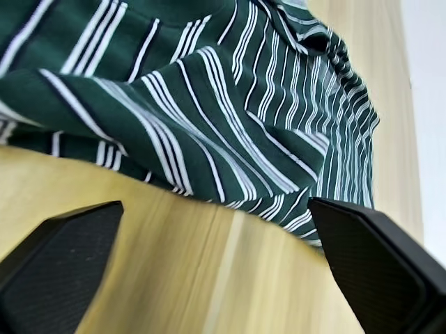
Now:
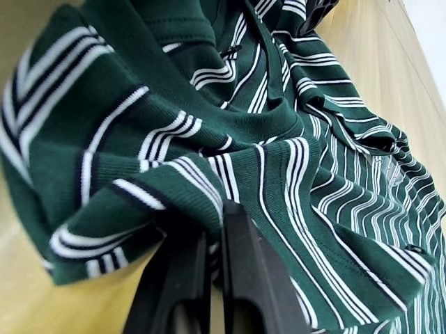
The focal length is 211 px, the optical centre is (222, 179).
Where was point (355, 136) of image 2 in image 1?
[297, 35]
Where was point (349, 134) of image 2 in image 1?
[291, 32]
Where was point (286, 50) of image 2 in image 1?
out of view
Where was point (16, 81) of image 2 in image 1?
out of view
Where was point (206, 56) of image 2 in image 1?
out of view
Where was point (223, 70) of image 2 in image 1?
out of view
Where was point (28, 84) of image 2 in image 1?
out of view
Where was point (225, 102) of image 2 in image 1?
out of view
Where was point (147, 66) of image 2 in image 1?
out of view
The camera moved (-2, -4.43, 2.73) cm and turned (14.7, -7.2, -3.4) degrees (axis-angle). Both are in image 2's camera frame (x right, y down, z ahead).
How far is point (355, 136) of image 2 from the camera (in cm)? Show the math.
Match in image 1: (297, 35)
Lens distortion: small
With the camera's turn undone = (297, 35) rotated by (-14.7, 7.2, 3.4) degrees = (323, 104)
Parallax in x = 323 - 355 = -32 px
Pixels from centre = 323 - 222 = 101 px
Depth = (focal length * move right - pixels from centre * move ahead) / parallax = (211 * (-2) - 101 * 2.73) / (-32) = (-422 - 275.73) / (-32) = -697.73 / (-32) = 21.8 cm
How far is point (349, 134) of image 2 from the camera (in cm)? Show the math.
Match in image 1: (291, 32)
Lens distortion: small
With the camera's turn undone = (291, 32) rotated by (-14.7, 7.2, 3.4) degrees = (317, 101)
Parallax in y = 101 - 134 = -33 px
Pixels from centre = 101 - 179 = -78 px
Depth = (focal length * move down - pixels from centre * move ahead) / parallax = (211 * (-4.43) - (-78) * 2.73) / (-33) = (-934.73 - (-212.94)) / (-33) = -721.79 / (-33) = 21.9 cm
